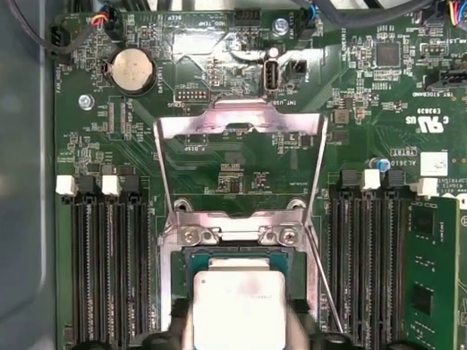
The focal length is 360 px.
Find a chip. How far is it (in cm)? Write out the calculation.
Position in the image: (387, 51)
Edges: (388, 42), (388, 66)
Apparent size = 66 − 42 = 24 px
Physical size ≈ 1.2 cm
Distance = focal length × physical size ÷ apparent size = 360 × 1.2 ÷ 24 = 18.0 cm
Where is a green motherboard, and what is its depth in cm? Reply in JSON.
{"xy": [410, 90], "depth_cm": 17.0}
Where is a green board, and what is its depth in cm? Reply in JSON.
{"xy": [368, 77], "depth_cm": 17.0}
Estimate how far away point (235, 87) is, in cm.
17.2
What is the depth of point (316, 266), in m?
0.170
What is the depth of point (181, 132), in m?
0.170
